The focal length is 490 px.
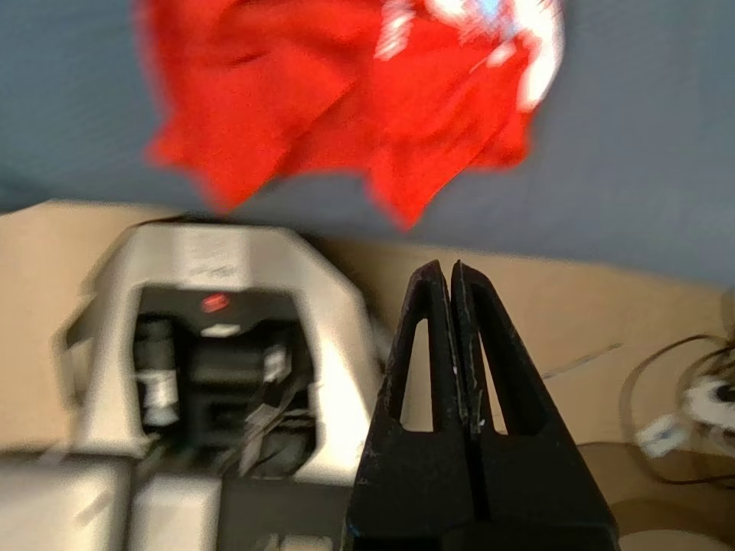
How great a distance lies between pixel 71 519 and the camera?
365mm

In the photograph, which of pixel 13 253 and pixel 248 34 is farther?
pixel 13 253

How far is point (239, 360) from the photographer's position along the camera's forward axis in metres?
0.86

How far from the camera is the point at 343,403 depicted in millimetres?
832

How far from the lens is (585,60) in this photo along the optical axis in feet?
1.14

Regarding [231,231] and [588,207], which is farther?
[231,231]

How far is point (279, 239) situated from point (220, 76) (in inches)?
17.77

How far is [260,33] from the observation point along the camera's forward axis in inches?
13.38

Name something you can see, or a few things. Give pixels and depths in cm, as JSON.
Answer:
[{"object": "red T-shirt", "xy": [344, 100], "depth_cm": 35.7}]

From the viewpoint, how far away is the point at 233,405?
0.87 metres

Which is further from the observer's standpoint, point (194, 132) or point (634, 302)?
point (634, 302)

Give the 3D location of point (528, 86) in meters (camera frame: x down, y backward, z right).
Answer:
(-0.134, -0.341, 0.114)

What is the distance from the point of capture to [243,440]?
85.5 centimetres

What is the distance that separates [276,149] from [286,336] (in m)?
0.52

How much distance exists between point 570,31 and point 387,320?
692mm

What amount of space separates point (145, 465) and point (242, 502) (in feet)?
0.28

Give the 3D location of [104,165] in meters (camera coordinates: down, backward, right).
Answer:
(-0.093, -0.431, -0.222)

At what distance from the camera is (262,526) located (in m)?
0.34
